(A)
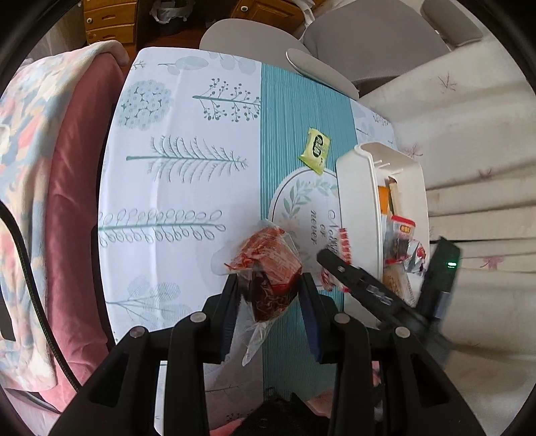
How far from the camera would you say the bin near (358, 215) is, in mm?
303 mm
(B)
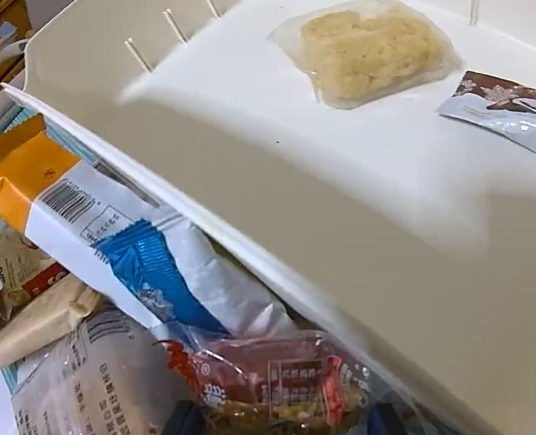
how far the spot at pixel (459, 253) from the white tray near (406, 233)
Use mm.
24 mm
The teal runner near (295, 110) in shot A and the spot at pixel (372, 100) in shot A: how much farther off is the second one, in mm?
138 mm
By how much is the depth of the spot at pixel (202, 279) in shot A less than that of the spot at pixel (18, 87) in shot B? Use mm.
97 mm
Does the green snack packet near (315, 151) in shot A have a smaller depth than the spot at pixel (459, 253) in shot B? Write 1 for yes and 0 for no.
0
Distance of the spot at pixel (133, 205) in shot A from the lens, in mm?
205 mm
